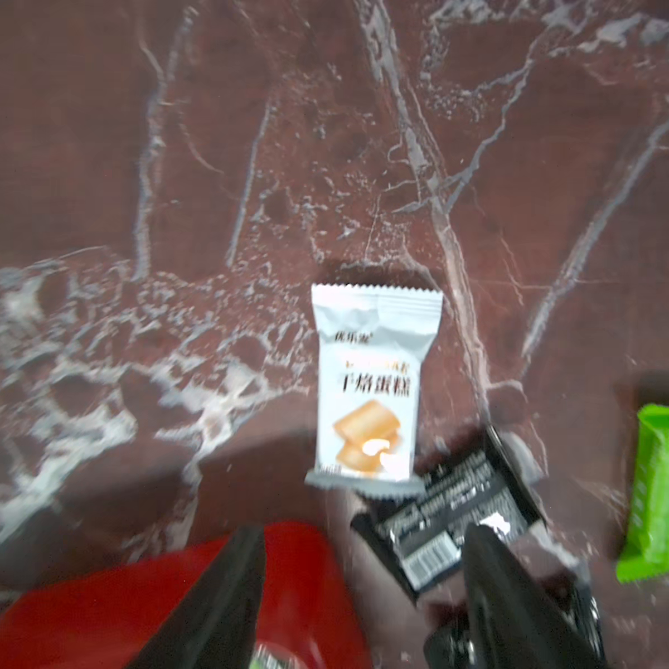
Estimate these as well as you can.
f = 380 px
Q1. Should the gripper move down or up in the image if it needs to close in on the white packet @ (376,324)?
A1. up

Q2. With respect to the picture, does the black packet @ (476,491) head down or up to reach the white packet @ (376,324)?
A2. up

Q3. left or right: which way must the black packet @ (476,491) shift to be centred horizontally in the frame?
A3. left

